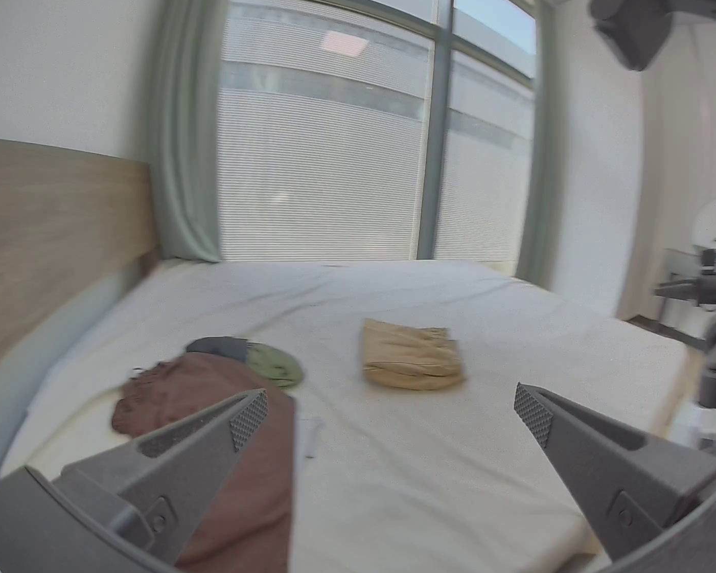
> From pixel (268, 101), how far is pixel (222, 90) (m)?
0.3 m
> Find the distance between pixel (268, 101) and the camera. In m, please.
1.2 m
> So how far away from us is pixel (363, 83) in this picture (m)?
1.4 m
